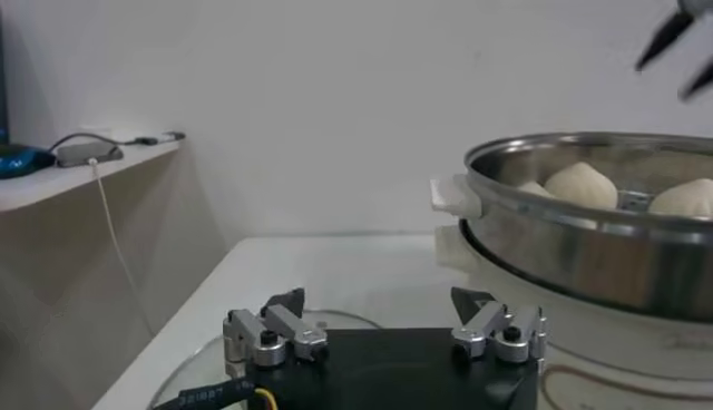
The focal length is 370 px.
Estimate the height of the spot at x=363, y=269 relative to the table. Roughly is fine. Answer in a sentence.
It's 0 mm up.
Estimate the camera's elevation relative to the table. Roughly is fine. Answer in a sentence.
It's 326 mm up.
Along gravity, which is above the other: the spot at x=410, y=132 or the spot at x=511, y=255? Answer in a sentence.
The spot at x=410, y=132 is higher.
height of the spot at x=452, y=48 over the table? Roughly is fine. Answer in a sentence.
It's 329 mm up.
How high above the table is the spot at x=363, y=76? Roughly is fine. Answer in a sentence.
It's 294 mm up.
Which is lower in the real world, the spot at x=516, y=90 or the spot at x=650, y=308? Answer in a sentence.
The spot at x=650, y=308 is lower.
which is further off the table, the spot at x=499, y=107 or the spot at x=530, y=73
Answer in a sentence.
The spot at x=530, y=73 is higher.
